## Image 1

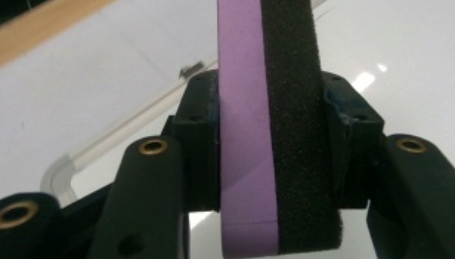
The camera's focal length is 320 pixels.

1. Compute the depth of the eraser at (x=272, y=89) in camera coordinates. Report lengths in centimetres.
Close to 9.5 cm.
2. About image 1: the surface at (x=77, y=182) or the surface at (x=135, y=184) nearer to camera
Looks like the surface at (x=135, y=184).
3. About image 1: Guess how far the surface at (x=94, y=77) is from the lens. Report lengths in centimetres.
27.4 cm from the camera.
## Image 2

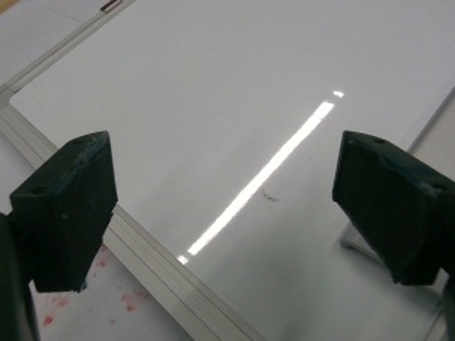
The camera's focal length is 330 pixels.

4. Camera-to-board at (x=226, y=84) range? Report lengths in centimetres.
19.1 cm.
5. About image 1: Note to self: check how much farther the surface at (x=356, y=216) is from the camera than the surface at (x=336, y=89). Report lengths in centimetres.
About 7.9 cm.
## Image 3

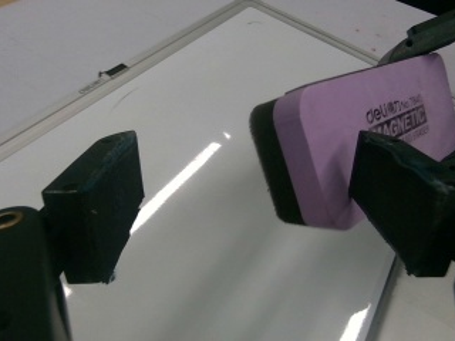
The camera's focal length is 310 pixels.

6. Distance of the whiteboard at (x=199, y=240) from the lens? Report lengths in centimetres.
Somewhere near 18.4 cm.
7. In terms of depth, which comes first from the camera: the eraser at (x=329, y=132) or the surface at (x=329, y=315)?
The eraser at (x=329, y=132), I think.
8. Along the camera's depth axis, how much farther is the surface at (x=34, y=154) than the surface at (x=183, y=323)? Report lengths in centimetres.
4.5 cm farther.
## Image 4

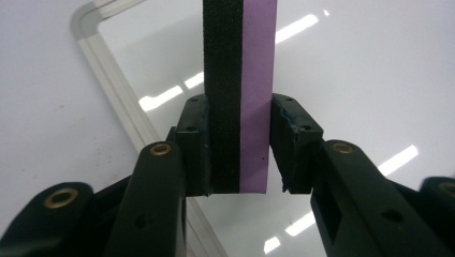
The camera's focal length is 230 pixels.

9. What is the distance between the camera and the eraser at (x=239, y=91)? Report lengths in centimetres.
Close to 10.3 cm.
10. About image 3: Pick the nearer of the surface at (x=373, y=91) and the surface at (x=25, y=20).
The surface at (x=373, y=91), it seems.
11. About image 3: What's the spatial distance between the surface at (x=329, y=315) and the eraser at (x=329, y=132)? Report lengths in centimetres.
I get 11.6 cm.
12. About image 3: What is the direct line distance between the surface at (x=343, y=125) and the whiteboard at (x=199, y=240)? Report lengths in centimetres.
Around 11.2 cm.
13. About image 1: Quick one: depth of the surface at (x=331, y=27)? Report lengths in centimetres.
I'd say 25.0 cm.
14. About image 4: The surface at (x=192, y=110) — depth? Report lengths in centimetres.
It's roughly 9.5 cm from the lens.
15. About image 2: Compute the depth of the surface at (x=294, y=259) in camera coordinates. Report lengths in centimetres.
Looks like 12.8 cm.
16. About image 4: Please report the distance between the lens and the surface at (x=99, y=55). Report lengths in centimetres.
It's about 16.9 cm away.
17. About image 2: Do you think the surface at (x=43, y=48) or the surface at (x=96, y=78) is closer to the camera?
Pretty sure it's the surface at (x=96, y=78).
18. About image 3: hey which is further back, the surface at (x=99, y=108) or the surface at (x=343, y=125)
The surface at (x=99, y=108) sits farther back.
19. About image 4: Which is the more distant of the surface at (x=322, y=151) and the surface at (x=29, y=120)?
It would be the surface at (x=29, y=120).
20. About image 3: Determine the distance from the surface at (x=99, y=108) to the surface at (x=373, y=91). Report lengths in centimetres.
roughly 19.2 cm
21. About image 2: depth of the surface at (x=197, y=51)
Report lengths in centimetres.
Close to 21.3 cm.
